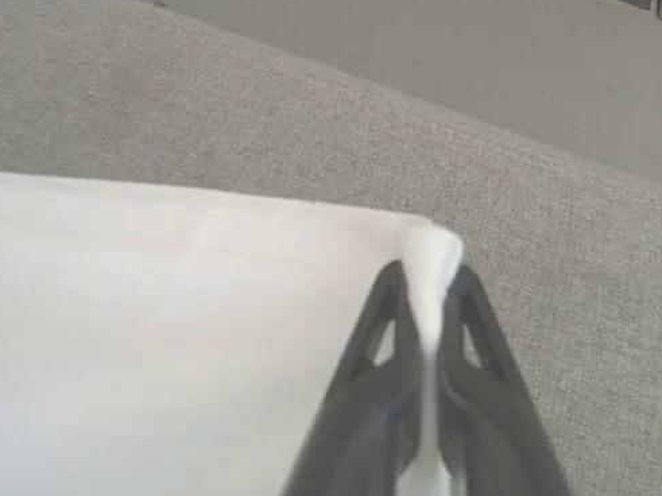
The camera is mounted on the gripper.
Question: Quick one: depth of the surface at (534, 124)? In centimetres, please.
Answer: 55.5

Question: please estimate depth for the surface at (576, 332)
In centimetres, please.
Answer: 19.1

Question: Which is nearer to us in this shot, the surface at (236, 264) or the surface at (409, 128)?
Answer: surface at (236, 264)

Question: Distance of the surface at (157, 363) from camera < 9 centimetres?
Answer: No.

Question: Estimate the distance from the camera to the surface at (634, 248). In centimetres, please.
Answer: 20.2

